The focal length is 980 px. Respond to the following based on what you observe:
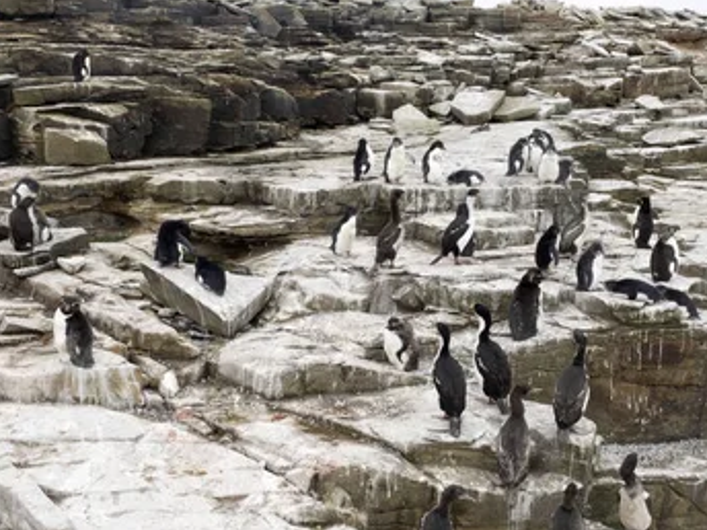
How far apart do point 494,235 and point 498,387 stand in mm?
5026

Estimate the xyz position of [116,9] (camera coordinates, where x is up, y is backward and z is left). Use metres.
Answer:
(6.44, -25.03, 5.96)

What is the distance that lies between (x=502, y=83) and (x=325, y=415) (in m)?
20.6

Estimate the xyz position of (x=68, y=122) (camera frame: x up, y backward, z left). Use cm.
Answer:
(259, -1807, 515)

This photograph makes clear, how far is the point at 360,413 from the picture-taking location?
10225mm

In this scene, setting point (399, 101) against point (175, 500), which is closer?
point (175, 500)

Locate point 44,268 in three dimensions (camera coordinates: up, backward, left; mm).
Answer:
(-43, -13429, 4159)

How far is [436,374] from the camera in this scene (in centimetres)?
980

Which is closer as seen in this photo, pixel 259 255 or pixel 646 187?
pixel 259 255

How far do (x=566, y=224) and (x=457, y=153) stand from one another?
610 cm

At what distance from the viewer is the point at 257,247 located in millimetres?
15397

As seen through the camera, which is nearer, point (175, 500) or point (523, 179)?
point (175, 500)

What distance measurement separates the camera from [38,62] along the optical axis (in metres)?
20.2

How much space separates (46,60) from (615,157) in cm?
1213

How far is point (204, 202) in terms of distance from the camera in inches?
653

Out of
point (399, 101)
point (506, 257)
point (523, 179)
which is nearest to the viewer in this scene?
point (506, 257)

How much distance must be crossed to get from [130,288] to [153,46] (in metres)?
12.0

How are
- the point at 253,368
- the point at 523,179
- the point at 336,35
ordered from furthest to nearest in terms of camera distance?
the point at 336,35
the point at 523,179
the point at 253,368

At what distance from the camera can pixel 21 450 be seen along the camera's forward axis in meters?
8.80

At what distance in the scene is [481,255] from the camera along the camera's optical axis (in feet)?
46.6

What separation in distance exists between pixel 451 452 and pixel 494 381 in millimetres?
1017

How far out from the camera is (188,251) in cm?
1355

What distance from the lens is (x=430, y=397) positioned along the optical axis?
10.6 m
